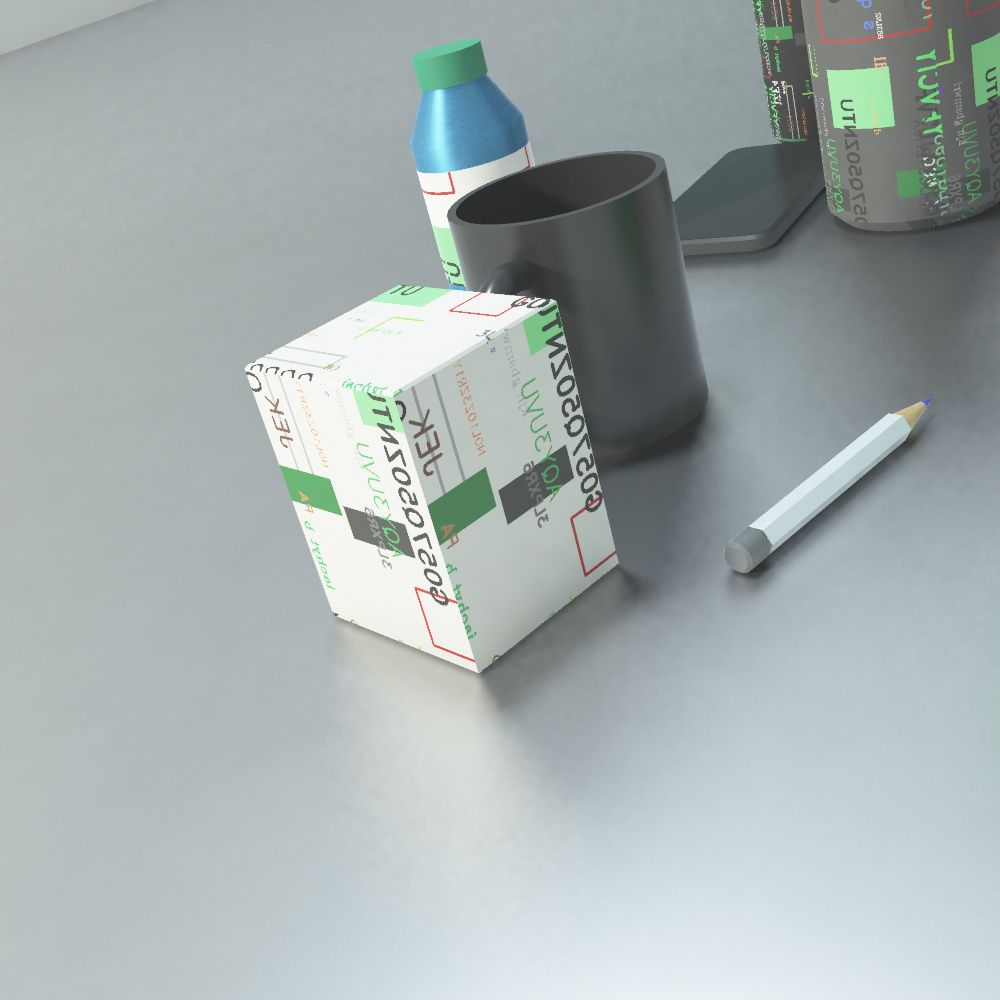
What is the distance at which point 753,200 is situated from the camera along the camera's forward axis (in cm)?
61.0

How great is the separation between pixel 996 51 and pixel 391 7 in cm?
145.3

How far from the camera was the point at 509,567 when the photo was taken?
0.339 meters

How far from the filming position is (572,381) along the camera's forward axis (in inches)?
13.50

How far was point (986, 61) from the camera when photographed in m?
0.515

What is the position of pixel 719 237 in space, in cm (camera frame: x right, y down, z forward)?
(9.6, -11.5, 57.5)

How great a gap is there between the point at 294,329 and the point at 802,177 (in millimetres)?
254

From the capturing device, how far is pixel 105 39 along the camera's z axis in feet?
8.639

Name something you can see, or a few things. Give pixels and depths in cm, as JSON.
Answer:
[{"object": "box", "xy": [440, 467], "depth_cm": 31.6}, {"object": "pencil", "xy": [820, 489], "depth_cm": 36.4}]

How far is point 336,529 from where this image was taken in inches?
13.97

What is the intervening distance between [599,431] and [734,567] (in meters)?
0.092

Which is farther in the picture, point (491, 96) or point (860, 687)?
point (491, 96)

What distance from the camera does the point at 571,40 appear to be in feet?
3.928

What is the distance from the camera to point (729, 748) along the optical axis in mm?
290

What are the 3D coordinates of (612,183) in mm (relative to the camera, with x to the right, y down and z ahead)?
(39, -110, 454)

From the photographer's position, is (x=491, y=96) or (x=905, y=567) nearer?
(x=905, y=567)

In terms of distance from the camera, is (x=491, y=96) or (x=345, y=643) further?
(x=491, y=96)

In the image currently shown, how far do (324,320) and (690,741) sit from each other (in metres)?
0.392
